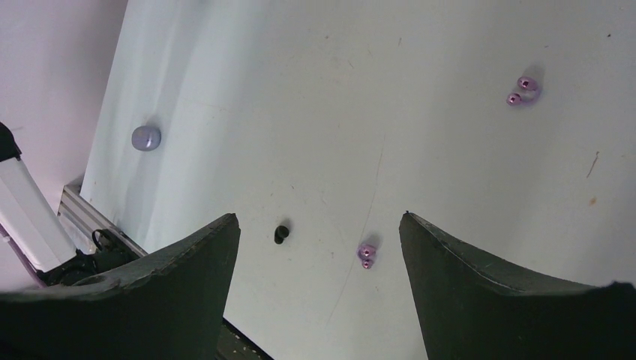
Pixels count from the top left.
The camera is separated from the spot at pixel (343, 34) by 43.2 centimeters.
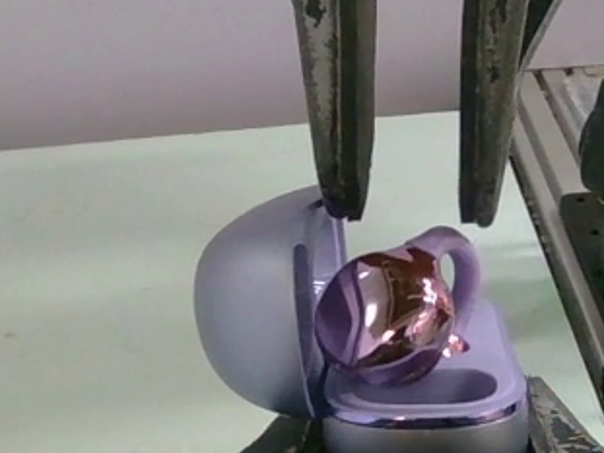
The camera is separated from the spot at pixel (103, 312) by 57.5 centimeters.
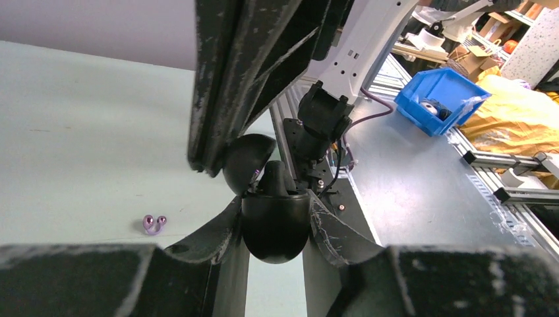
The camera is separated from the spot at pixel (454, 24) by 121.8 centimeters.
